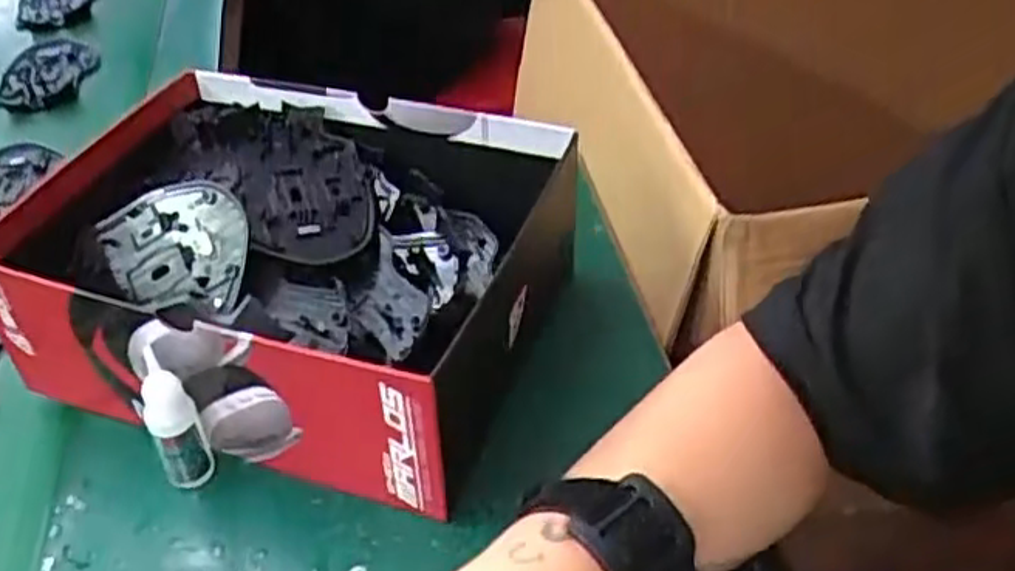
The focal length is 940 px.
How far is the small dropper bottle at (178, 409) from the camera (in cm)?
41.2
